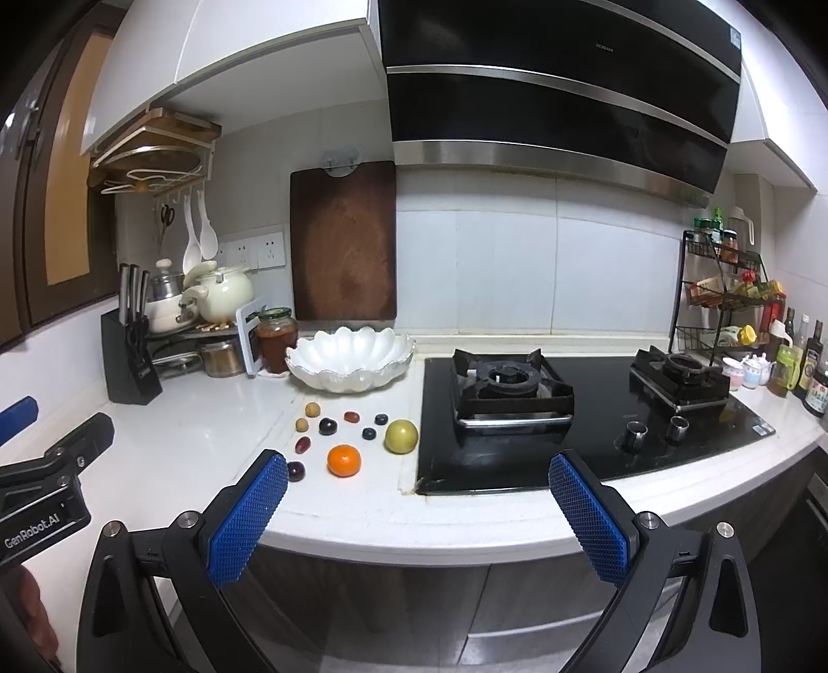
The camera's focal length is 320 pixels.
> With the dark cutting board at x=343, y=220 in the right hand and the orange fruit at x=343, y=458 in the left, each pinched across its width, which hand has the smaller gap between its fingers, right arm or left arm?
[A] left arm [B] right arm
A
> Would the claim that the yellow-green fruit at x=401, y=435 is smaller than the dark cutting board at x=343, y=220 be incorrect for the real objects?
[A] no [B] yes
A
